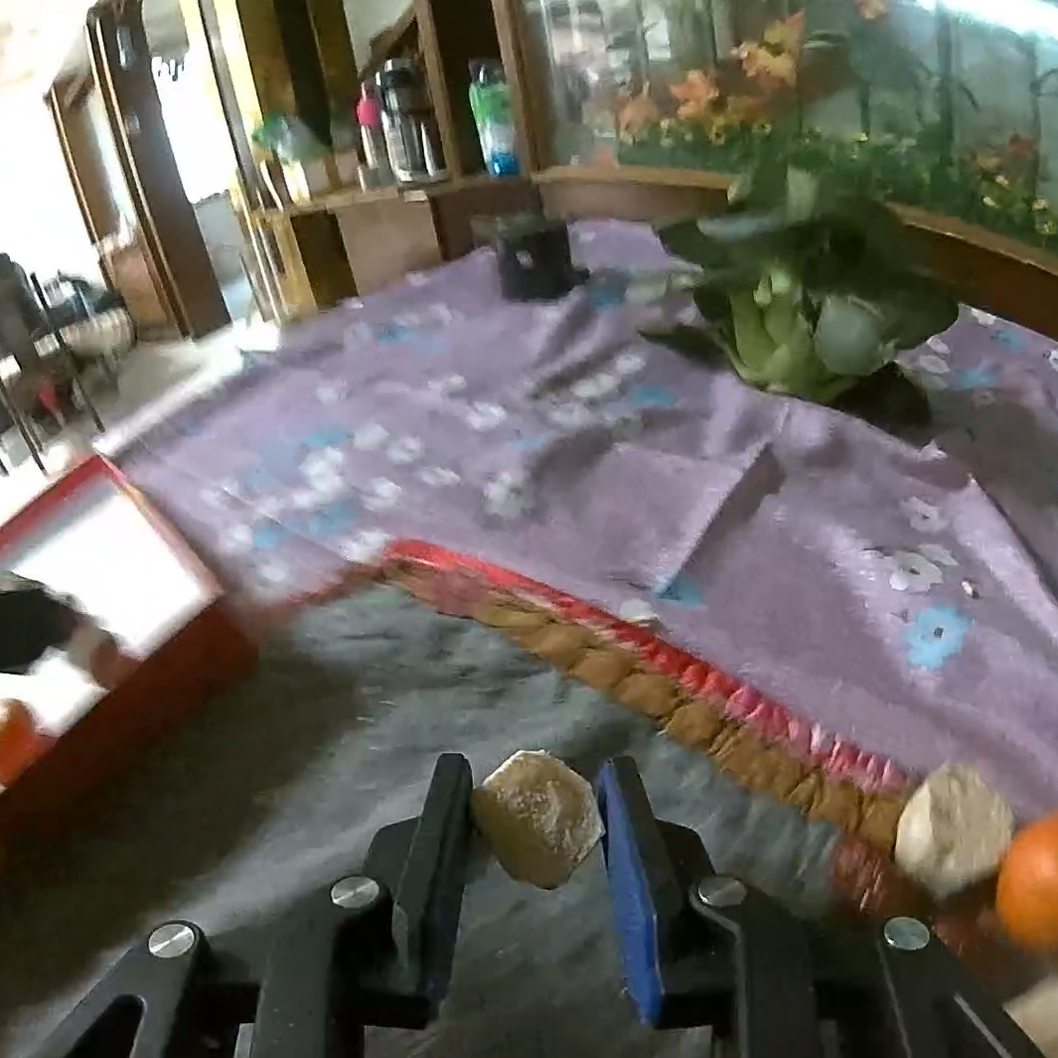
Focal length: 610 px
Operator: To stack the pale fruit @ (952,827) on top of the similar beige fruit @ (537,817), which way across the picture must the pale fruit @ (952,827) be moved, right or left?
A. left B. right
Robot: A.
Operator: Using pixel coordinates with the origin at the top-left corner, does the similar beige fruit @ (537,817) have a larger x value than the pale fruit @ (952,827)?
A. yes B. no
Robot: B.
